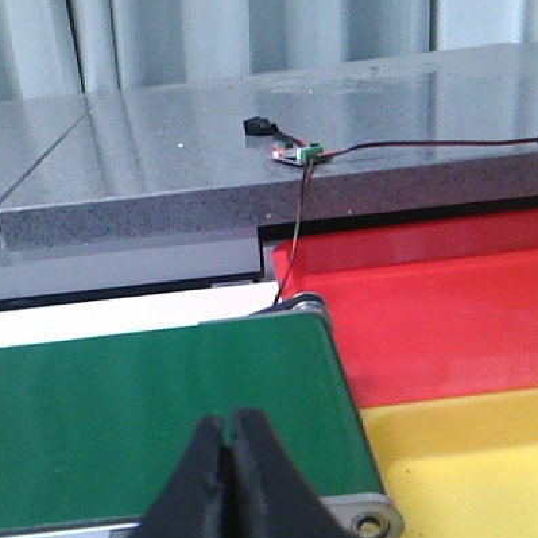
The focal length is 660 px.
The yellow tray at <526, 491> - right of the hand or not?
Yes
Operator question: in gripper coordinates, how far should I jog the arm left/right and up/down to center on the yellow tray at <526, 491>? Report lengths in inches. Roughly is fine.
Right 6 in and down 6 in
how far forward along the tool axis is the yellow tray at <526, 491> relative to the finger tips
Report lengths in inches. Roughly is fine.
~7 in
